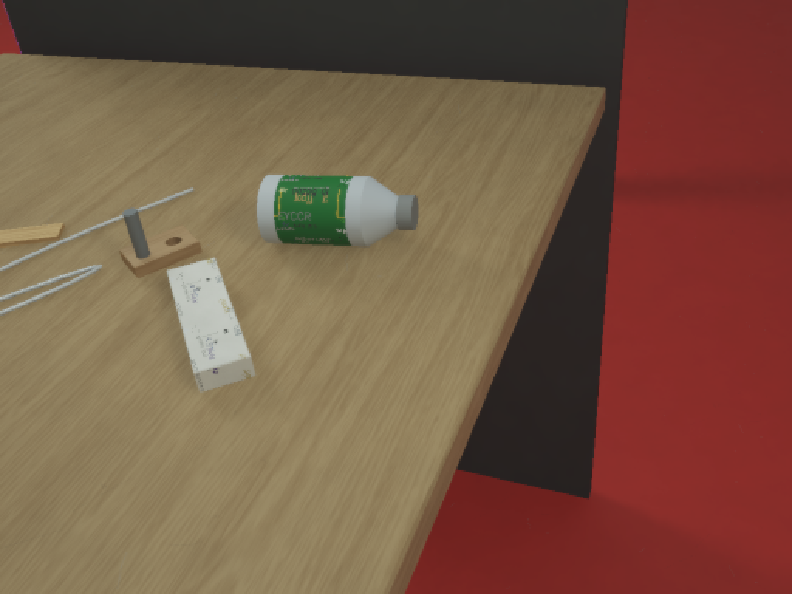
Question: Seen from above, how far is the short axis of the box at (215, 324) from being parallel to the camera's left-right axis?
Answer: 17 degrees

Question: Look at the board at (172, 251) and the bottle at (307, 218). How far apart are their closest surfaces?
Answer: 0.06 m

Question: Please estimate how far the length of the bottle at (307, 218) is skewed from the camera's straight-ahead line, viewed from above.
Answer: 75 degrees

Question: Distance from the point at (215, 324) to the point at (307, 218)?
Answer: 0.13 m

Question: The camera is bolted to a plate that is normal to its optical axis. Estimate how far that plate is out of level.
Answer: 54 degrees

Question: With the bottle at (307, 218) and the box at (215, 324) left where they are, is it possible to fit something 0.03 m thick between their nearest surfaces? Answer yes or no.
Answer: yes

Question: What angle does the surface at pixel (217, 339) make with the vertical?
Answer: 90 degrees

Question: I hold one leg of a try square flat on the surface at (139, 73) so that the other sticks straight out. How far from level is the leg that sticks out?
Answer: 90 degrees

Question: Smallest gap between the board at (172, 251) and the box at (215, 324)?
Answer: 0.04 m

